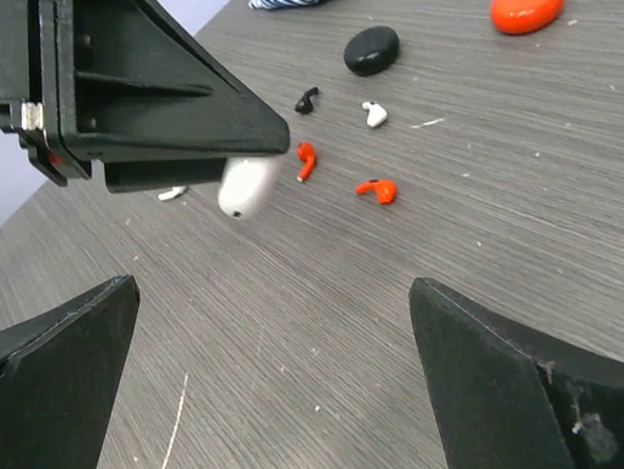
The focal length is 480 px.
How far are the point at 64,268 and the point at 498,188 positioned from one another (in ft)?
1.30

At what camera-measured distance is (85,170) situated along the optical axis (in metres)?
0.17

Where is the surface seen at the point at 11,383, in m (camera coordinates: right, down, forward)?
(-0.053, 0.026, 0.079)

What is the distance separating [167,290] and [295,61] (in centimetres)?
26.7

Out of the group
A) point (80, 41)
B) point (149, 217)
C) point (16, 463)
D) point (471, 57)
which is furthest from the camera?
point (149, 217)

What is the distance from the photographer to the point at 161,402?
0.31 metres

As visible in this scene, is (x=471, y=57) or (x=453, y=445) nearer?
(x=453, y=445)

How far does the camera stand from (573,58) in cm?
32.9

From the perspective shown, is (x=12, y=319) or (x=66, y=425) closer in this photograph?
(x=66, y=425)

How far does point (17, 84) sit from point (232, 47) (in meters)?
0.45

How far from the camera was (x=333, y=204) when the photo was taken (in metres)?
0.35

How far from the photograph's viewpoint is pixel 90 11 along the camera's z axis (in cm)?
16.3

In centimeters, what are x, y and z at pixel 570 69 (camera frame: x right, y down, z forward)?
(17.1, -10.9, 32.5)

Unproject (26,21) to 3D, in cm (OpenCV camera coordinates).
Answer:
(-9.5, -7.1, 15.1)

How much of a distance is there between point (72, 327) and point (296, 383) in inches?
7.60

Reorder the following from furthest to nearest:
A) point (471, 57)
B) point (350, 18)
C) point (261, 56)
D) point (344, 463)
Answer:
1. point (261, 56)
2. point (350, 18)
3. point (471, 57)
4. point (344, 463)

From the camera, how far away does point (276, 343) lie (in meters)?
0.30

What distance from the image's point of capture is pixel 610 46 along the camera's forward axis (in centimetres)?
32.1

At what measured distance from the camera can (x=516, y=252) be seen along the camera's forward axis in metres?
0.27

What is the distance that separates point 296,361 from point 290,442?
0.05 meters

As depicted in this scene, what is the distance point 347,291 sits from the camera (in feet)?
0.98

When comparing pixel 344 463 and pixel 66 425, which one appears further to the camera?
pixel 344 463

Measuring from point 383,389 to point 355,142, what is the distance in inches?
7.68
